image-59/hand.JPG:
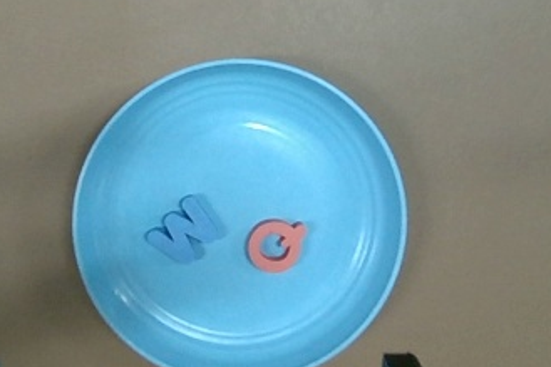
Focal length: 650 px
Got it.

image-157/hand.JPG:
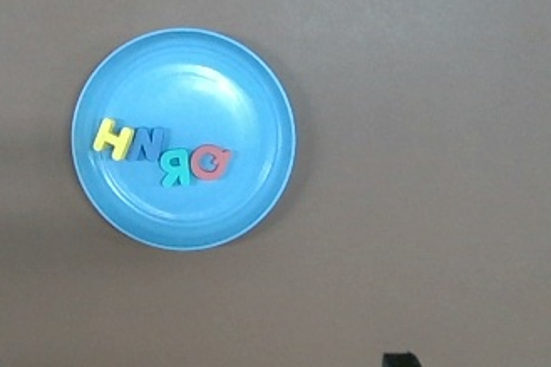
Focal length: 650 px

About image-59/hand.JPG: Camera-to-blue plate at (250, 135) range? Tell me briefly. Roughly 39.8 cm from the viewpoint.
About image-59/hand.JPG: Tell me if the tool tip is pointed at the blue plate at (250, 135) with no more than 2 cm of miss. no
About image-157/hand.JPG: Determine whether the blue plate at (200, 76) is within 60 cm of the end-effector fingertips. yes
